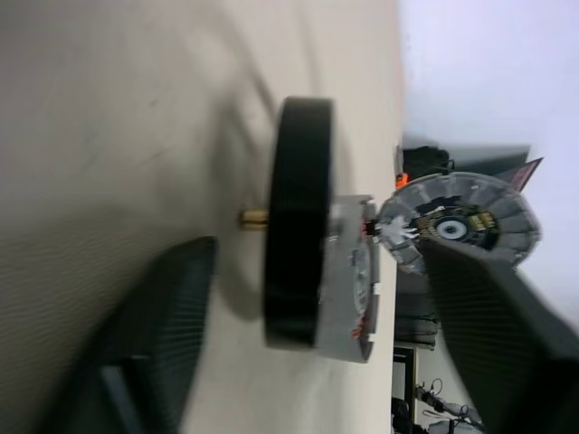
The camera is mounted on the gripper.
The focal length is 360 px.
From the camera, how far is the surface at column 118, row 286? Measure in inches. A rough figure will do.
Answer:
Around 3 in.
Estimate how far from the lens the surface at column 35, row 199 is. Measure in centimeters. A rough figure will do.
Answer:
Its depth is about 6 cm.
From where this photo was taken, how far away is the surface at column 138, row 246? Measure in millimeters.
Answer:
Maybe 80 mm.
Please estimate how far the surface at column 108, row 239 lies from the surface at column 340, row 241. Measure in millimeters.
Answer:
Best guess: 108 mm.
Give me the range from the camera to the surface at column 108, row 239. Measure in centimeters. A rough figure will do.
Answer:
I'd say 7 cm.
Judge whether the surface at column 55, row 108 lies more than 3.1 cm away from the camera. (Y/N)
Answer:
Y
